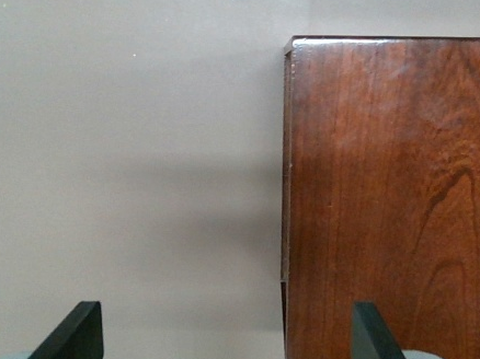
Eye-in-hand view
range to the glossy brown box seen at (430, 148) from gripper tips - 27.6 cm
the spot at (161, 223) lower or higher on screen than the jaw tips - higher
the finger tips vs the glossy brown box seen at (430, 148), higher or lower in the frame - lower
